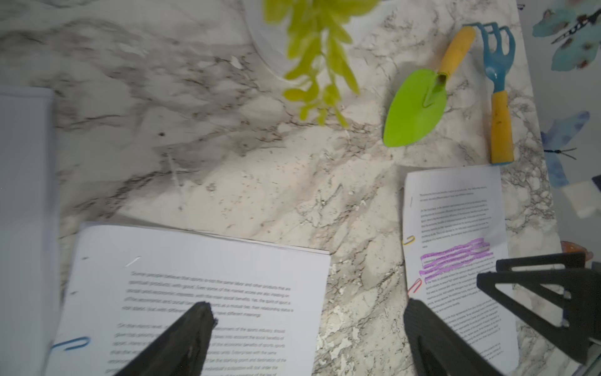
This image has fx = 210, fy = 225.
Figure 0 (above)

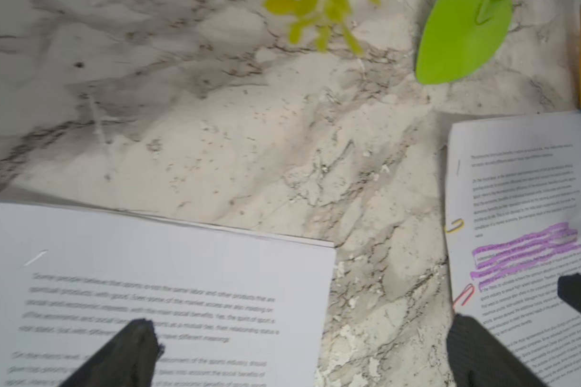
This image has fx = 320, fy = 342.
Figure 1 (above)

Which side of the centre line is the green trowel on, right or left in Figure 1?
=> right
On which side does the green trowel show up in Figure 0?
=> right
